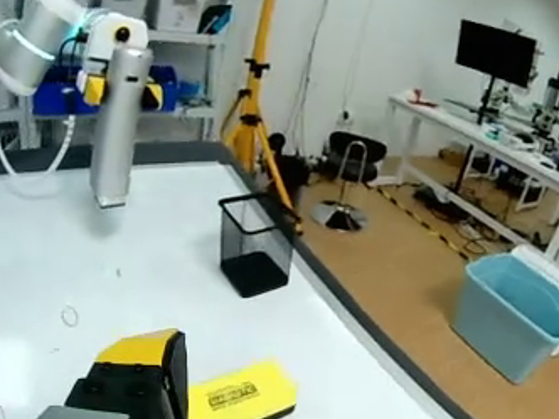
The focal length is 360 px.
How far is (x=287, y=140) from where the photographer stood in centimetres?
286.4

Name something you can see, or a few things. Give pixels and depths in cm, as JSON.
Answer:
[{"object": "eraser", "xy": [239, 401], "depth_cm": 27.3}]

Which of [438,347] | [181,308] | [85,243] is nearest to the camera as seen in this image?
[181,308]

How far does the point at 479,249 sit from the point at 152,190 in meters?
2.143

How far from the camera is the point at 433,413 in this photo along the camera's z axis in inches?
11.43

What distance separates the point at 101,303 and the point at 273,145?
1.960m

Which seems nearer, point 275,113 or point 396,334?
point 396,334

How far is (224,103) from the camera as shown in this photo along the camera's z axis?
8.056 feet

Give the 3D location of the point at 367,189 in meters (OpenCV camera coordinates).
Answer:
(0.691, -0.158, 2.722)

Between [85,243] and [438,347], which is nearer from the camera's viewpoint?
[85,243]

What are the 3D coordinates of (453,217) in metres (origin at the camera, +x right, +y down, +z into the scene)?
(1.303, 0.076, 2.448)

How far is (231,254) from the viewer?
42.4 cm

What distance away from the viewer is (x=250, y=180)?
71.4 cm

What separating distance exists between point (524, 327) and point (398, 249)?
1004mm

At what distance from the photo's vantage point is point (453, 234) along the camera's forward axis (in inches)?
87.75

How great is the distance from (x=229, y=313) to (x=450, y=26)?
3.586 meters

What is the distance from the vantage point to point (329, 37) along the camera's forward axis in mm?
2549

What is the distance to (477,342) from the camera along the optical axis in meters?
1.289
